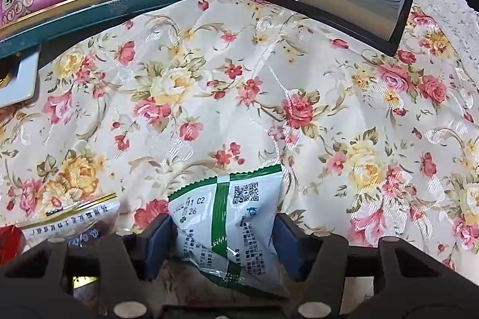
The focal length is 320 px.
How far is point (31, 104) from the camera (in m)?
0.209
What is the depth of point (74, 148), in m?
0.192
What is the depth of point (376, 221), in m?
0.163
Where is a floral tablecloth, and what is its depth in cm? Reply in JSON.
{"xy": [343, 103], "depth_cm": 19.5}
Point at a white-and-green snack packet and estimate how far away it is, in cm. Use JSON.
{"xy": [231, 224], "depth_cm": 12.1}
